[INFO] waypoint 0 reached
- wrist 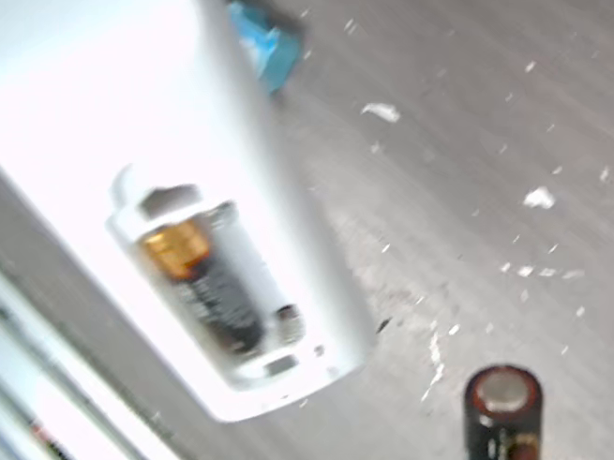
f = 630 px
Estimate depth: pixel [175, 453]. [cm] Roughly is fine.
33 centimetres

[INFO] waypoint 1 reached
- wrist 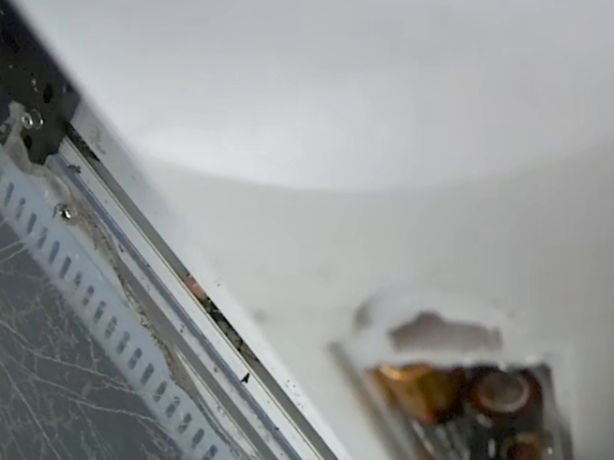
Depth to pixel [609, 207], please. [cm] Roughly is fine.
5 centimetres

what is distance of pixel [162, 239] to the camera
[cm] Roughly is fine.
37 centimetres

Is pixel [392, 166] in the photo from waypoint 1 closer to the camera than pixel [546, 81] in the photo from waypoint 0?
Yep

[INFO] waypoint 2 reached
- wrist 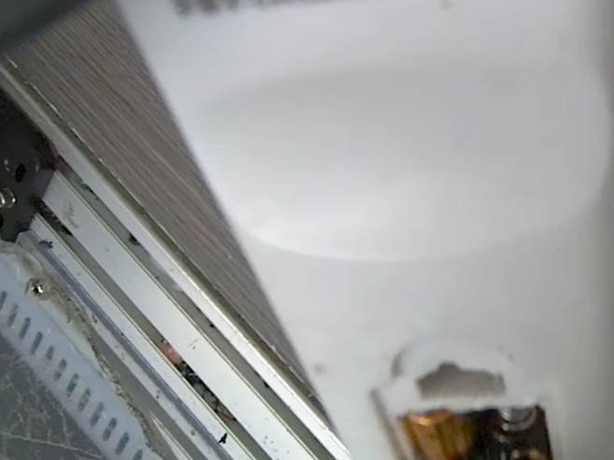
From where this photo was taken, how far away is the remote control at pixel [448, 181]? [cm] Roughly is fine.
6 centimetres

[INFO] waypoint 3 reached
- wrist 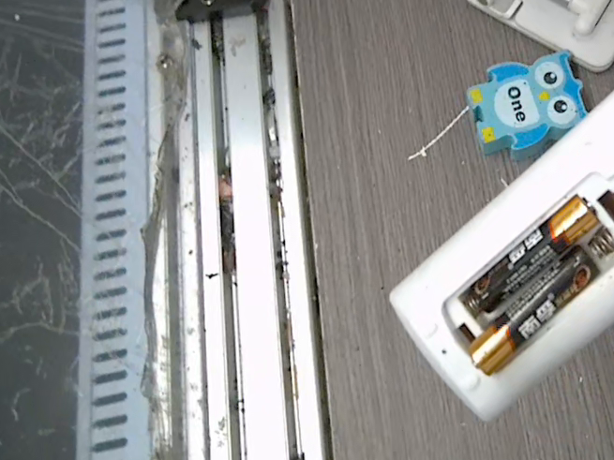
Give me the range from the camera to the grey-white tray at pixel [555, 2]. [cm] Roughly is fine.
37 centimetres

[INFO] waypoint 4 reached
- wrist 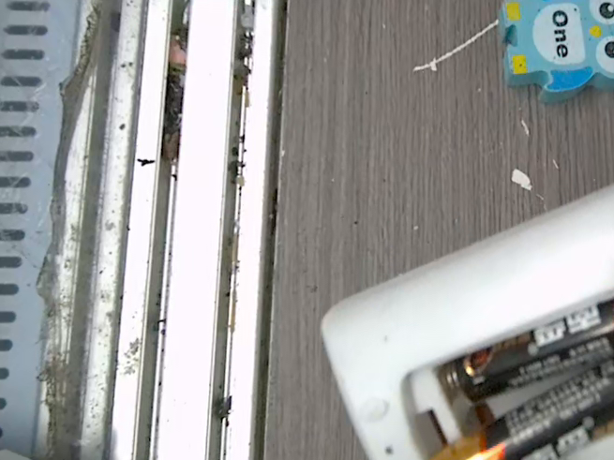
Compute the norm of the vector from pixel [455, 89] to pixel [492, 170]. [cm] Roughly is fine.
4 centimetres

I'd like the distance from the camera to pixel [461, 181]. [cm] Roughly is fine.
30 centimetres

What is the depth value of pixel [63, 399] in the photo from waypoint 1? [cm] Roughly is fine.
46 centimetres

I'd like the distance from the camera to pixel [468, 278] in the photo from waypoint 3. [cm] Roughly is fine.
18 centimetres

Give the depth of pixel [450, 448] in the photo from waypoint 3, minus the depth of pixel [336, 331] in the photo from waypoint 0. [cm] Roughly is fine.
17 centimetres

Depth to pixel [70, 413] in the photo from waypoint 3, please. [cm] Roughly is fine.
40 centimetres

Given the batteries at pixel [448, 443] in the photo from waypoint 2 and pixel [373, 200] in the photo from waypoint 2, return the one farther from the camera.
The batteries at pixel [448, 443] in the photo from waypoint 2

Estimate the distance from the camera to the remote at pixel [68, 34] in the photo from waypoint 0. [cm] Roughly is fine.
12 centimetres

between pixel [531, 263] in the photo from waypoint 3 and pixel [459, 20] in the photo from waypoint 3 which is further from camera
Pixel [459, 20] in the photo from waypoint 3

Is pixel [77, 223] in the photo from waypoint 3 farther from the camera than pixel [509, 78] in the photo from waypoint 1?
Yep

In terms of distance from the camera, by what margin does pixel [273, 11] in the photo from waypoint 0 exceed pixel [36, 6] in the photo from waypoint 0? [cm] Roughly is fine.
17 centimetres

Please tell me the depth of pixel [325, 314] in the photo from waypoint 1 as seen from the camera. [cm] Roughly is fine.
7 centimetres

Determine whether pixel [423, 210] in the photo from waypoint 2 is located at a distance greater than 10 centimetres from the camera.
Nope

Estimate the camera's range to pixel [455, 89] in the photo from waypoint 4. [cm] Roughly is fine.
30 centimetres

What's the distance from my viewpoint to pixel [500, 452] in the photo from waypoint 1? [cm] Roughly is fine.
8 centimetres

